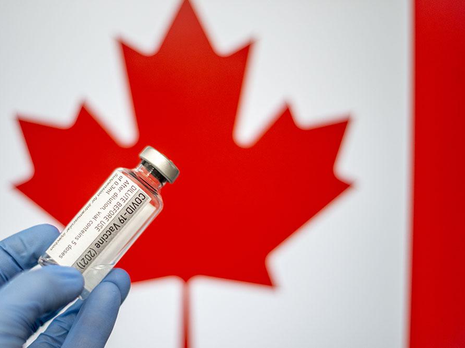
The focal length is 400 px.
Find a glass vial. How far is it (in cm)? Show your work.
Position in the image: (112, 219)
Edge pixels: (71, 265), (166, 157)
Size in pixels = √((166 − 71)² + (265 − 157)²) = 144 px
Physical size ≈ 4.3 cm
Distance from the camera = focal length × physical size ÷ size in pixels = 400 × 4.3 ÷ 144 = 11.9 cm
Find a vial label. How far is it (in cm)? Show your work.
Position in the image: (99, 222)
Edge pixels: (58, 263), (135, 184)
Size in pixels = √((135 − 58)² + (263 − 184)²) = 110 px
Physical size ≈ 3.2 cm
Distance from the camera = focal length × physical size ÷ size in pixels = 400 × 3.2 ÷ 110 = 11.6 cm
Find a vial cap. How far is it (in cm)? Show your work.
Position in the image: (159, 163)
Edge pixels: (143, 149), (176, 177)
Size in pixels = √((176 − 143)² + (177 − 149)²) = 43 px
Physical size ≈ 1.3 cm
Distance from the camera = focal length × physical size ÷ size in pixels = 400 × 1.3 ÷ 43 = 12.1 cm
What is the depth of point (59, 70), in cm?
16.0
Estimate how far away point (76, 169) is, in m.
0.16
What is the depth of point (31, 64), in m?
0.16
